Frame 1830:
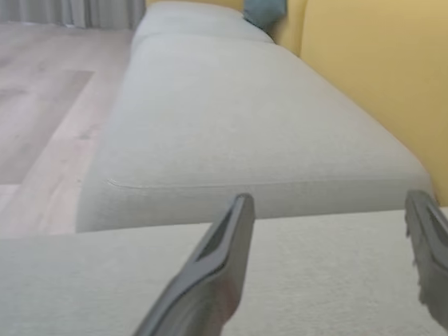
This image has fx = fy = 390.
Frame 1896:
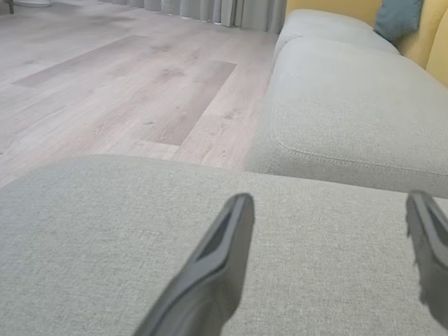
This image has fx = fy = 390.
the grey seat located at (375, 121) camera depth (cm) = 69
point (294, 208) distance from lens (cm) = 40
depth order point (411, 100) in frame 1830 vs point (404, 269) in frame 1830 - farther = point (411, 100) in frame 1830
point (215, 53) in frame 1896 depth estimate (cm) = 260
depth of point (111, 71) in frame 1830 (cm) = 230
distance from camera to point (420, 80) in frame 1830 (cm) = 72
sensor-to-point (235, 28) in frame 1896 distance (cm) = 356
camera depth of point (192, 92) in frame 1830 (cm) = 83
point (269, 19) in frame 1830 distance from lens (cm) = 178
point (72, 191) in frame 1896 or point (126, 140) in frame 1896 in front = point (72, 191) in frame 1896
